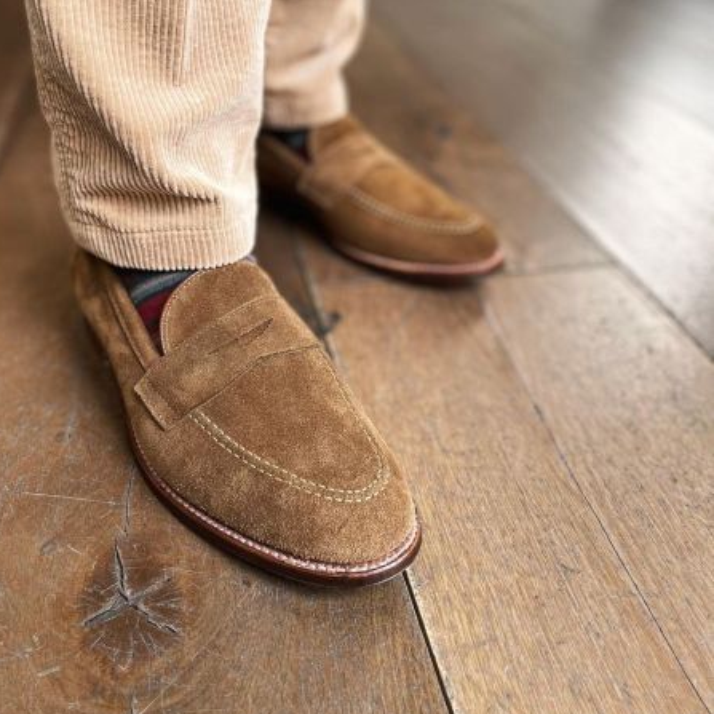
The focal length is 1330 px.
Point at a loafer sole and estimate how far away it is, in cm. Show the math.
Pixel: (259, 548)
Edge pixels: (87, 325), (377, 583)
Size in pixels = √((377 - 87)² + (583 - 325)²) = 388 px
Physical size ≈ 19.6 cm
Distance from the camera = focal length · physical size / size in pixels = 1330 · 19.6 / 388 = 67.2 cm
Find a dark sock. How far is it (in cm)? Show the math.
Pixel: (155, 291)
Edge pixels: (133, 302), (251, 254)
Size in pixels = √((251 - 133)² + (302 - 254)²) = 127 px
Physical size ≈ 7.3 cm
Distance from the camera = focal length · physical size / size in pixels = 1330 · 7.3 / 127 = 76.4 cm
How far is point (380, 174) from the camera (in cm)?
95.4
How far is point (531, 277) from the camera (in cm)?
94.0
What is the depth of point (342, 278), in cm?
92.4
